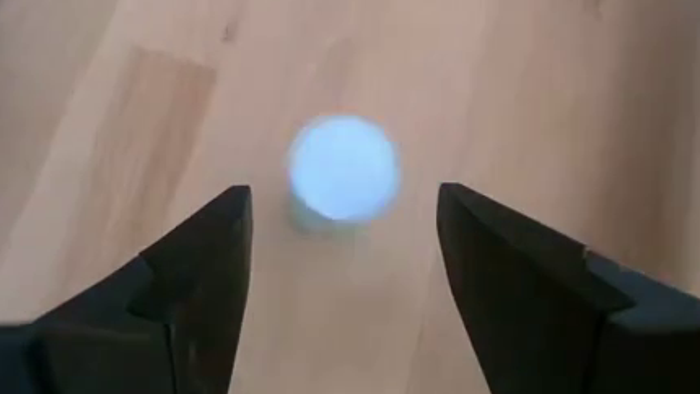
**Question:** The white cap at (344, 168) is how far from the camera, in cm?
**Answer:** The camera is 12.9 centimeters from the white cap at (344, 168).

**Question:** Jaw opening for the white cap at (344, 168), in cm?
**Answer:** It's about 2.7 centimeters across.

